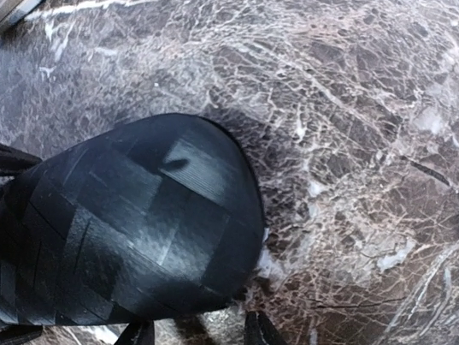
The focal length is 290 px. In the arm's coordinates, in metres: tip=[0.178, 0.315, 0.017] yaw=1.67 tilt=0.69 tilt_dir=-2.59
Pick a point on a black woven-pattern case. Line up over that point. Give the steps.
Black woven-pattern case: pixel (135, 226)
Spot straight below the gripper: (208, 317)
Gap right in the picture: about -0.007 m
Gap up in the picture: about 0.036 m
Picture right, in the arm's axes = (cos(yaw), sin(yaw)) = (cos(1.67), sin(1.67)) = (-0.099, 0.995)
Picture up, in the arm's axes = (-sin(yaw), cos(yaw)) = (-0.995, -0.099)
Move = gap right * picture right + gap up * picture up = -0.007 * (-0.099, 0.995) + 0.036 * (-0.995, -0.099) = (-0.035, -0.011) m
Goal = tip + move = (0.178, 0.315) + (-0.035, -0.011) = (0.143, 0.304) m
Distance to move = sqrt((-0.035)^2 + (-0.011)^2) = 0.037 m
Lined up before the move (within 0.02 m)? 0.037 >= 0.02, so no
